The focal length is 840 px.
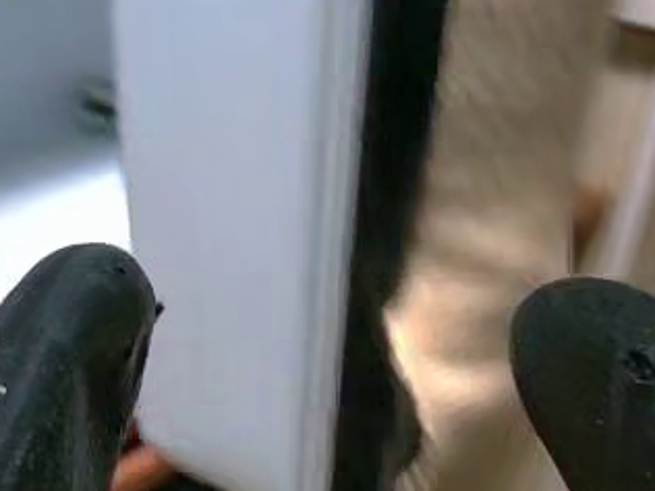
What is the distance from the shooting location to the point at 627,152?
639mm

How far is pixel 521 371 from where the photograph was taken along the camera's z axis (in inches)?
4.05

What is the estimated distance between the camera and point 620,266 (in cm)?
68.3

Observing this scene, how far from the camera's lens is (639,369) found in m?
0.08

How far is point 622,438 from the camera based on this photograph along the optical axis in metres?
0.08

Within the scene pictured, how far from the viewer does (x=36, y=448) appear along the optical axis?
62mm

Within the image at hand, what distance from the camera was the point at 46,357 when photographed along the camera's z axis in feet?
0.23

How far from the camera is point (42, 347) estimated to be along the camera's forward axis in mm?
72

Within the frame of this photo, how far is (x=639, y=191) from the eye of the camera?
64.9 centimetres
